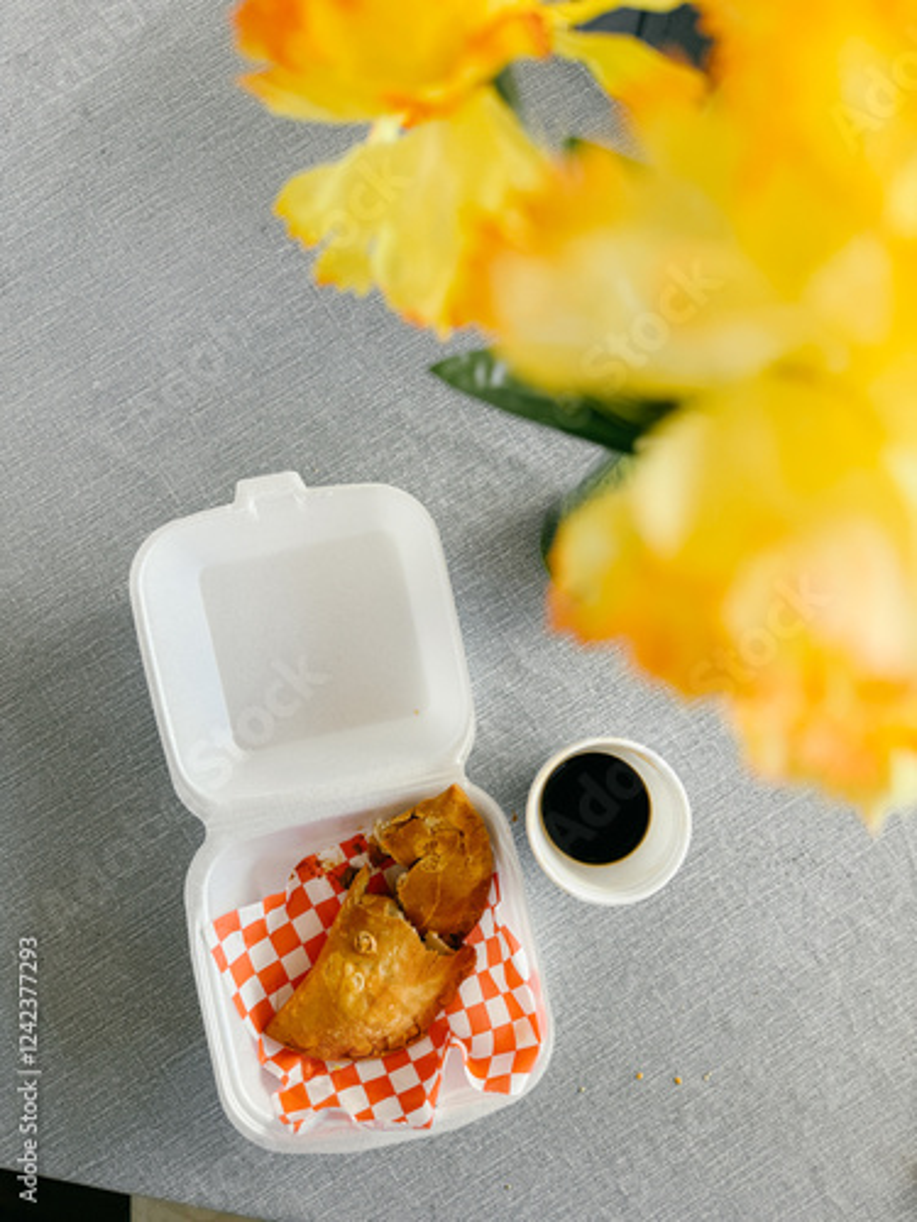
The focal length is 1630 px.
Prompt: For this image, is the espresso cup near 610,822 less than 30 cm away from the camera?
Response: no

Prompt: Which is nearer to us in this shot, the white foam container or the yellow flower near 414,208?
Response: the yellow flower

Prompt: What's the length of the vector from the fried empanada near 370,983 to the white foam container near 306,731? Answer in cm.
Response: 11.1 cm

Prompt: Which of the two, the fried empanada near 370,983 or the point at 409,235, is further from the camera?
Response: the fried empanada near 370,983

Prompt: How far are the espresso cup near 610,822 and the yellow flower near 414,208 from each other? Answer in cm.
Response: 34.6 cm

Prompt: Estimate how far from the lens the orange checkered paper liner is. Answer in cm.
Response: 67.9 cm

